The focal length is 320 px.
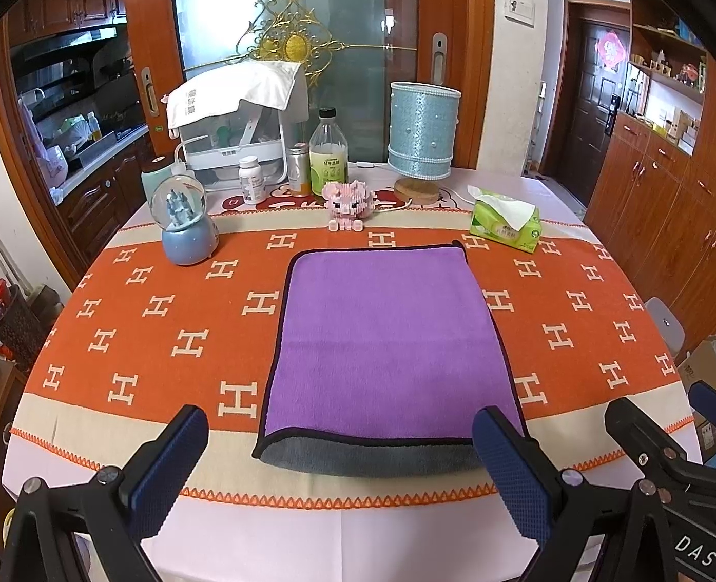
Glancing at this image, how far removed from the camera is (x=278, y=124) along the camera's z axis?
0.61 metres

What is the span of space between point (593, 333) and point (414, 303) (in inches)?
12.03

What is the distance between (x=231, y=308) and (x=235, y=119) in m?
0.46

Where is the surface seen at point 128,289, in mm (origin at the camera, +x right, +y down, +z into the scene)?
(-404, -12, 452)

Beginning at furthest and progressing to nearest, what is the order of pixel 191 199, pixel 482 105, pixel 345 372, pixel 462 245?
pixel 482 105
pixel 462 245
pixel 191 199
pixel 345 372

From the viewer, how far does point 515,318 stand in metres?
0.42

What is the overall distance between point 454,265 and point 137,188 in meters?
1.96

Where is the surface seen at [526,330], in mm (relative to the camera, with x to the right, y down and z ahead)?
(243, 51, 405)

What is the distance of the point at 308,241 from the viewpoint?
0.54 metres

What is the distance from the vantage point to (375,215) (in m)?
0.60

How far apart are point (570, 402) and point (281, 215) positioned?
22.97 inches

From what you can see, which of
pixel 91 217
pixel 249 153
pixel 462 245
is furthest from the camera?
pixel 91 217

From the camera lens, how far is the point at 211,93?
520 mm

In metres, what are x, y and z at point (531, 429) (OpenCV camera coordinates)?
(0.205, 0.154, 0.300)

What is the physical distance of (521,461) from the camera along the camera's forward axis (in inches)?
2.91

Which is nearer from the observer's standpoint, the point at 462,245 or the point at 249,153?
the point at 462,245

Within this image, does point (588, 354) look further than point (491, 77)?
No

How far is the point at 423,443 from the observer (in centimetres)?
28.1

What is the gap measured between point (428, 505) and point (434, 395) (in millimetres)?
123

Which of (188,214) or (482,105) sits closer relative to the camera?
(188,214)

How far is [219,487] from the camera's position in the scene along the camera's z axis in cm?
24.9

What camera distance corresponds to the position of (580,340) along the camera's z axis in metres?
0.39

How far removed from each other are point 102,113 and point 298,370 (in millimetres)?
2235
